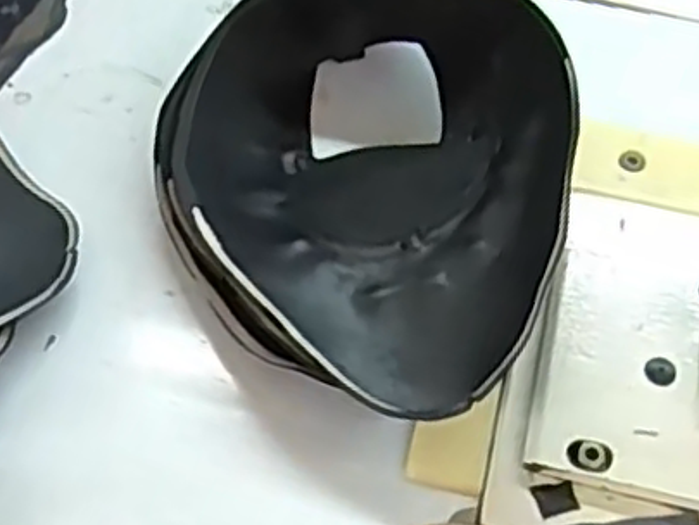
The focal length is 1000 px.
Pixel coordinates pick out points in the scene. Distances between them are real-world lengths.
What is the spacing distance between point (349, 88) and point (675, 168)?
17.4 cm

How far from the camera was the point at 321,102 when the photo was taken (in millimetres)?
525

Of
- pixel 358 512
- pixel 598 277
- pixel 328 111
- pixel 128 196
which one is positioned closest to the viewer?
pixel 358 512

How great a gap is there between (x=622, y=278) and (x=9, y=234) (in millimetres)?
264

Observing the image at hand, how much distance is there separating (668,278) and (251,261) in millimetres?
175

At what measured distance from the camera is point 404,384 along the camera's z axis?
0.372 metres

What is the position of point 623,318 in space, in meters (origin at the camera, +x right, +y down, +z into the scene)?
(0.112, 0.023, 0.408)

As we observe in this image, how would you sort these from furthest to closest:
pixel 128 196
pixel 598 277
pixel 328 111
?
pixel 328 111 > pixel 128 196 > pixel 598 277

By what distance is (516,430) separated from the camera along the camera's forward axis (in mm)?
389

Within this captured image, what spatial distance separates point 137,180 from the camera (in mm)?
477

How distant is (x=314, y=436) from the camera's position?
401 mm

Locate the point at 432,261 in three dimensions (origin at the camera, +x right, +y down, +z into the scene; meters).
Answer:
(0.033, 0.000, 0.400)

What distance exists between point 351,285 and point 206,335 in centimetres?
6.9

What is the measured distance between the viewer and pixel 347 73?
539 millimetres

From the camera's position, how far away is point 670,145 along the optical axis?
47.0 centimetres

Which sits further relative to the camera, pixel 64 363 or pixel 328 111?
pixel 328 111

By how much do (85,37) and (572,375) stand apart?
33.1 centimetres

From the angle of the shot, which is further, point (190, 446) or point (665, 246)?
point (665, 246)

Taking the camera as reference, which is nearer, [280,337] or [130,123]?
[280,337]

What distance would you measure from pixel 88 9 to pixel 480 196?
281mm

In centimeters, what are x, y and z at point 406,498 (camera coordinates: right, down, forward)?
(2.2, 9.0, 38.1)

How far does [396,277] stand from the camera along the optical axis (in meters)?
0.402

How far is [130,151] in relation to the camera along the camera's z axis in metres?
0.492
